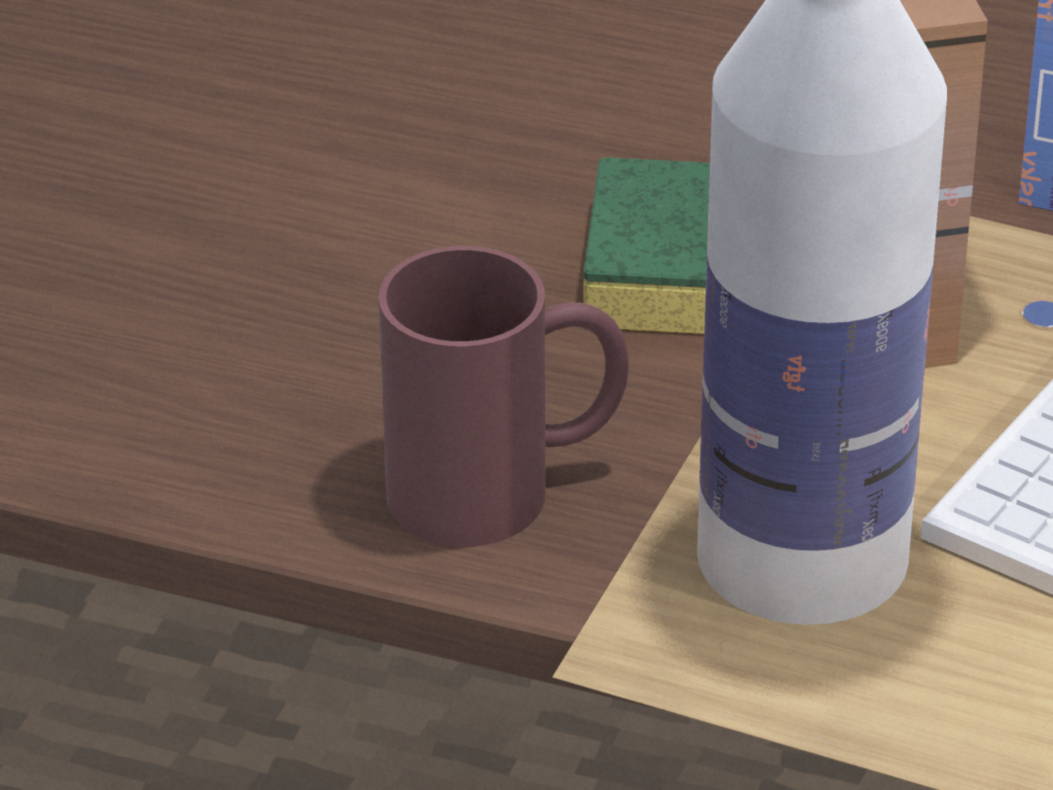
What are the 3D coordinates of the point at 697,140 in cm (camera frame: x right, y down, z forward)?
(8.2, -12.2, 173.2)

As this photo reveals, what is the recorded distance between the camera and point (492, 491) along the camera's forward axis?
1.485m

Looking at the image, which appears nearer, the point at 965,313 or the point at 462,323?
the point at 462,323

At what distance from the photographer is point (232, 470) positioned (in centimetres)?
154.0

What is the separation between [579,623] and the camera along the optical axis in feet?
4.802

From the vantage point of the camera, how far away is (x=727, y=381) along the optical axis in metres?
1.407

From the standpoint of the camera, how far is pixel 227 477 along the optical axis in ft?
5.041

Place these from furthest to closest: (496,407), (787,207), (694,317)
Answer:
(694,317) > (496,407) > (787,207)

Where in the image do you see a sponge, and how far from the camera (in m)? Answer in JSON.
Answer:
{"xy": [649, 244], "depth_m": 1.611}

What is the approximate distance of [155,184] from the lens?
170.5 cm

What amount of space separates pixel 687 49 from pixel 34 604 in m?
1.165

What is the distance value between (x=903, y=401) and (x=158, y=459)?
13.26 inches

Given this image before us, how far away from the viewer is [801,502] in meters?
1.421

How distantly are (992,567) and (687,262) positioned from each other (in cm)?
21.2

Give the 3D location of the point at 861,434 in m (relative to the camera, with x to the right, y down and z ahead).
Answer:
(0.131, 0.015, 1.403)

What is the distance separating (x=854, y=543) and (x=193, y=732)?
1327 mm

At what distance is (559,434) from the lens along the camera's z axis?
151.4cm
